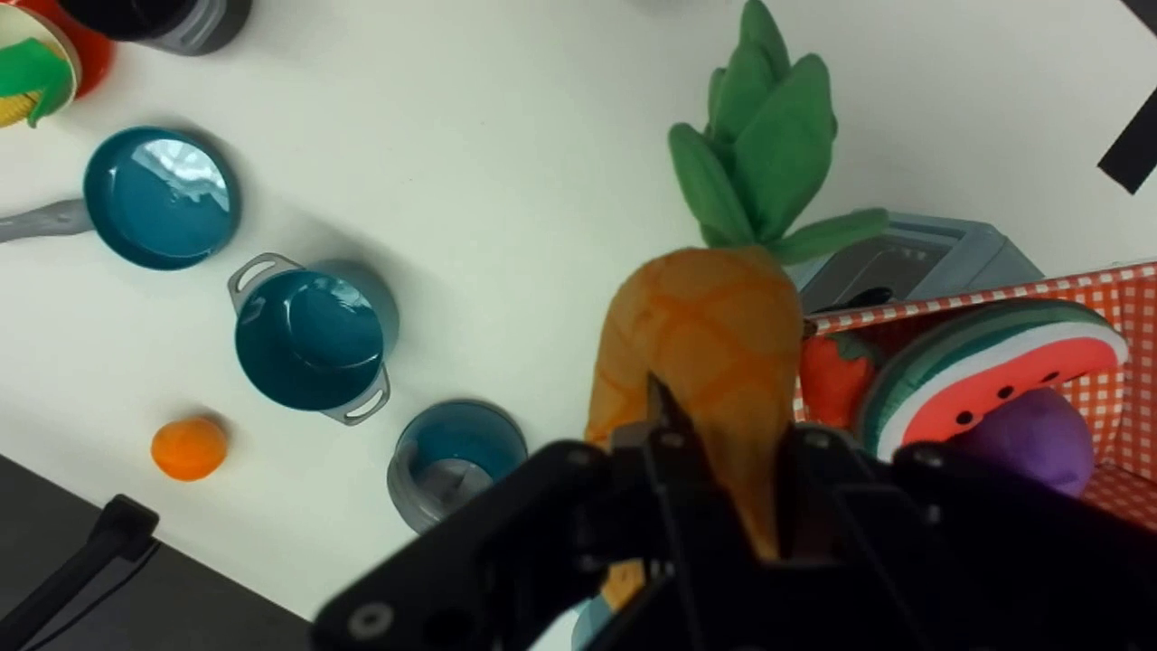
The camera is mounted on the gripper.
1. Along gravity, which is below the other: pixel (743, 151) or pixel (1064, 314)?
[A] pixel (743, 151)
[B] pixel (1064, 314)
[B] pixel (1064, 314)
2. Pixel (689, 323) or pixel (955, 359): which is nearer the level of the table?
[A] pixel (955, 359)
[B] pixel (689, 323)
[A] pixel (955, 359)
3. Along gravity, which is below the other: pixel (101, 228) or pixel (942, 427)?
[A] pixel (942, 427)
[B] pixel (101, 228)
[B] pixel (101, 228)
